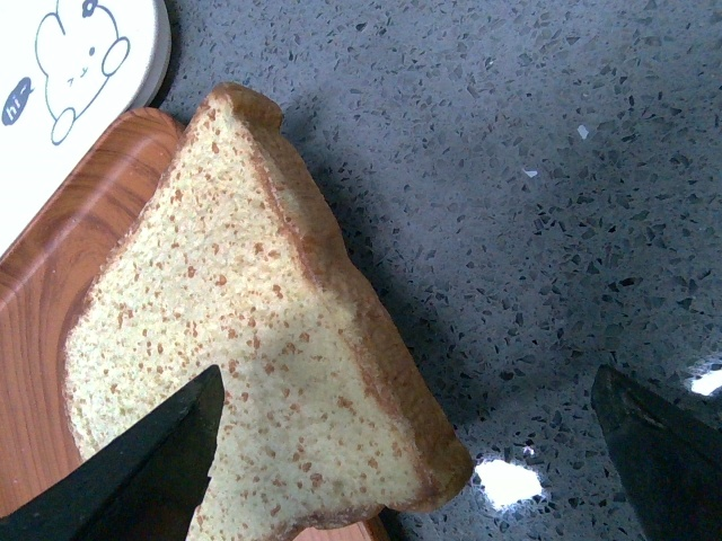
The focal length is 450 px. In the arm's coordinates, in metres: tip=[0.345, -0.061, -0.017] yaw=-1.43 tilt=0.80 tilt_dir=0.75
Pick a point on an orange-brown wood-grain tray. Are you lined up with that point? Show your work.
Orange-brown wood-grain tray: at (49, 269)
Spot straight below the gripper: (396, 376)
Gap right in the picture ≈ -0.192 m
Gap up in the picture ≈ 0.033 m
Picture right, in the arm's axes = (cos(yaw), sin(yaw)) = (cos(-1.43), sin(-1.43)) = (0.140, -0.990)
Picture up, in the arm's axes = (-sin(yaw), cos(yaw)) = (0.990, 0.140)
Move = gap right × picture right + gap up × picture up = -0.192 × (0.140, -0.990) + 0.033 × (0.990, 0.140) = (0.006, 0.195) m
Target = tip + move = (0.345, -0.061) + (0.006, 0.195) = (0.351, 0.134) m
Length of the move = √(0.006² + 0.195²) = 0.195 m
Lined up (within 0.02 m)? 0.195 ≥ 0.02, so no
